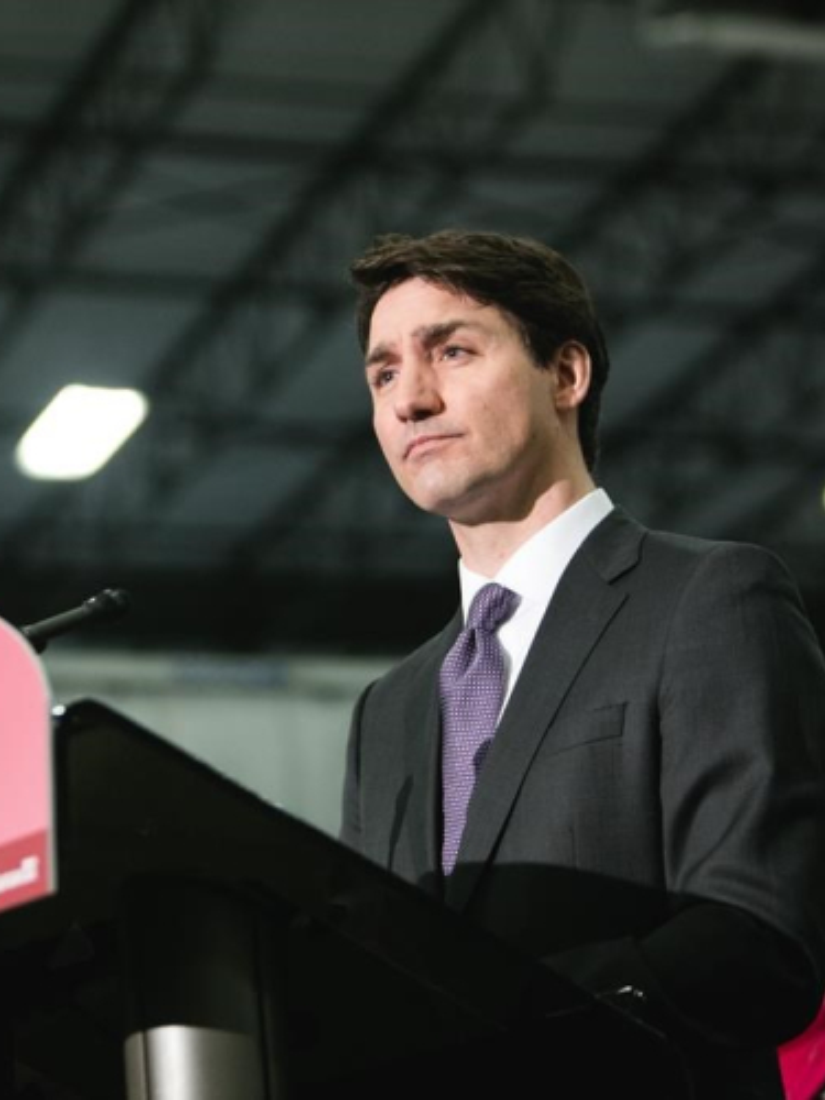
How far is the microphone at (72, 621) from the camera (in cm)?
206.8
